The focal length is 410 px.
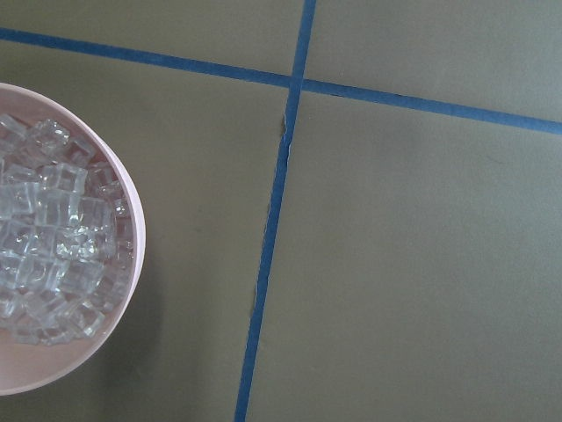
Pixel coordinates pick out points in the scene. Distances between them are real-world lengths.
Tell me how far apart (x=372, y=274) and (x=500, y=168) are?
0.144m

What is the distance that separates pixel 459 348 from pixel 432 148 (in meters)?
0.178

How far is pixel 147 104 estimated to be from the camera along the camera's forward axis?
347mm

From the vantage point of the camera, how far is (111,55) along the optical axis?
0.346 m

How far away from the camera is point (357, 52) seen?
1.141ft

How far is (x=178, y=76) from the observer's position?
34.7cm

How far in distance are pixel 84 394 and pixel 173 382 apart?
7.9 centimetres

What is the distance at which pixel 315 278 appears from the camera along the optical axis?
13.99 inches

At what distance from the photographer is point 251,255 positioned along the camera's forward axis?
13.93 inches

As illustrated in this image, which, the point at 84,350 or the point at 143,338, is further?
the point at 143,338

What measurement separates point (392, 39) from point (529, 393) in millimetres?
335

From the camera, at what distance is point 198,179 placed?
35.0 cm

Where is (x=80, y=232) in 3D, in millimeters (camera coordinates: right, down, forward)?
(-145, 16, 293)

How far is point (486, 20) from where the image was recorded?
1.142 ft

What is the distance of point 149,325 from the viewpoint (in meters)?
0.355

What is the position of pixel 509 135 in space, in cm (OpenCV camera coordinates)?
(19.8, -6.4, 35.2)

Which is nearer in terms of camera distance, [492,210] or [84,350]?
[84,350]

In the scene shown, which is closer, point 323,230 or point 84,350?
point 84,350

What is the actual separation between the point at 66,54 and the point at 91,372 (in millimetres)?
276

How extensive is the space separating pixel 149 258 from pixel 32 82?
18.1cm

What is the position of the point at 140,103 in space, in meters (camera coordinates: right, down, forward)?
(-0.121, -0.091, 0.347)
